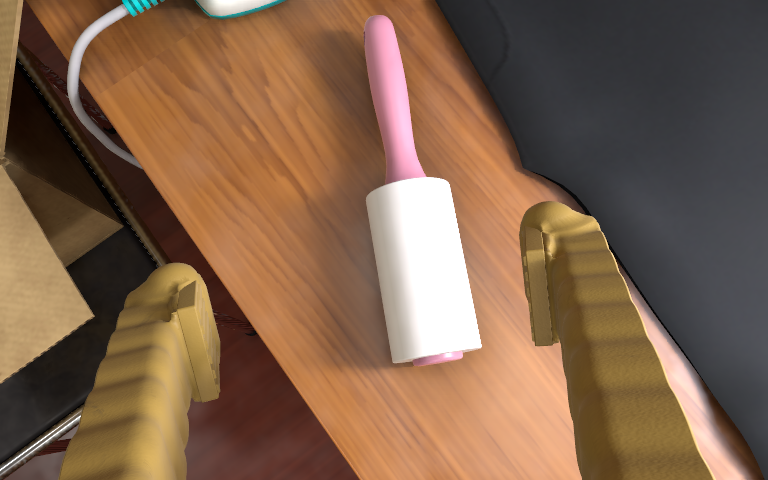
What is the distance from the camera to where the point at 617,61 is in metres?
0.42

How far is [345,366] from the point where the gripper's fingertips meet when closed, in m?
0.17

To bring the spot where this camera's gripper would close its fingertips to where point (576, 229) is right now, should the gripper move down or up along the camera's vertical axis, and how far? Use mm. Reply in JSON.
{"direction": "up", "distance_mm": 21}

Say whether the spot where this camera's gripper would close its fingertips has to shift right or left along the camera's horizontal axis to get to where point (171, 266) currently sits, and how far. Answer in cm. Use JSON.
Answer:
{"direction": "left", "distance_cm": 6.7}

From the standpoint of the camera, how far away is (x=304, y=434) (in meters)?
1.14

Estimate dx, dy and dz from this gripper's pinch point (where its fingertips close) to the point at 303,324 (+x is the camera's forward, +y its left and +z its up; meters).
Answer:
(0.165, 0.044, -0.036)

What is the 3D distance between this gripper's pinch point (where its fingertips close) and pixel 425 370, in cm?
17.0

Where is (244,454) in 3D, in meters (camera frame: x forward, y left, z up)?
(1.131, 0.249, -0.383)

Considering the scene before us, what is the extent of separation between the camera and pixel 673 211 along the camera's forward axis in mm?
395

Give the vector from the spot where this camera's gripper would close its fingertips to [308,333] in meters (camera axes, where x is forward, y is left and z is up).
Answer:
(0.163, 0.041, -0.041)

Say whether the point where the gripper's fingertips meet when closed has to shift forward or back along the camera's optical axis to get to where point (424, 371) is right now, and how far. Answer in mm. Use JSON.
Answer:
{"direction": "forward", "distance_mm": 155}

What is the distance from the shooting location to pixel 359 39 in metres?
0.44

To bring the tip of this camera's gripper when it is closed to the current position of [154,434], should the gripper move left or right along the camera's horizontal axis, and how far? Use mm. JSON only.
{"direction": "left", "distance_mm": 42}

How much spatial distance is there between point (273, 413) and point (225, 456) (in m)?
0.11

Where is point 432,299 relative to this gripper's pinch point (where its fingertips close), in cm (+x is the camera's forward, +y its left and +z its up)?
(11.3, -3.3, -1.5)

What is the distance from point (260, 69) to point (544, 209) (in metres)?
0.28

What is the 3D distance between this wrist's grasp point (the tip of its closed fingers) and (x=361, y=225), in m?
0.18

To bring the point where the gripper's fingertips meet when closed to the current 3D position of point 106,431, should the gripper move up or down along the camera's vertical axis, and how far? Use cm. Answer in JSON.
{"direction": "down", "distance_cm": 2.3}

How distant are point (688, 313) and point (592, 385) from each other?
299 millimetres

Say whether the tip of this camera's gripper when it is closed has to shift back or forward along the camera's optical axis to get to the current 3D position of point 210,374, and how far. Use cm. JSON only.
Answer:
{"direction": "back", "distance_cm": 3.4}
